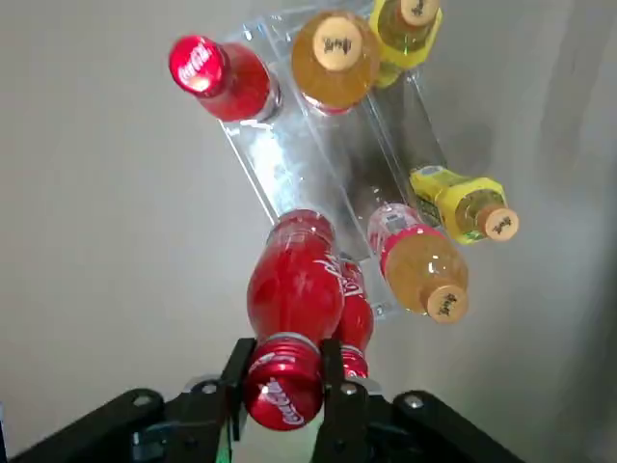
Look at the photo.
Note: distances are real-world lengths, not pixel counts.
the spot at <261, 213> → the spot at <249, 53> length: 318 mm
the spot at <76, 394> depth value: 635 mm
farther from camera (the spot at <249, 53> vs the spot at <488, 137>): the spot at <488, 137>
